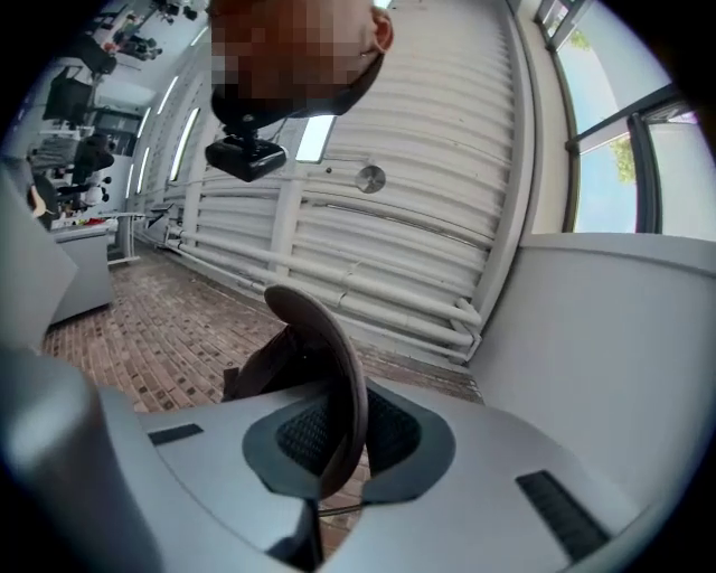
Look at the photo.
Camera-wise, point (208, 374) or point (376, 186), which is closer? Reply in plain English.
Point (208, 374), I think.
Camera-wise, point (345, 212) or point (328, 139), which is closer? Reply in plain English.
Point (328, 139), I think.
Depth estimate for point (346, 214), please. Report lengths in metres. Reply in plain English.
1.56 m.
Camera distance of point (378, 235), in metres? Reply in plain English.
1.54 m.
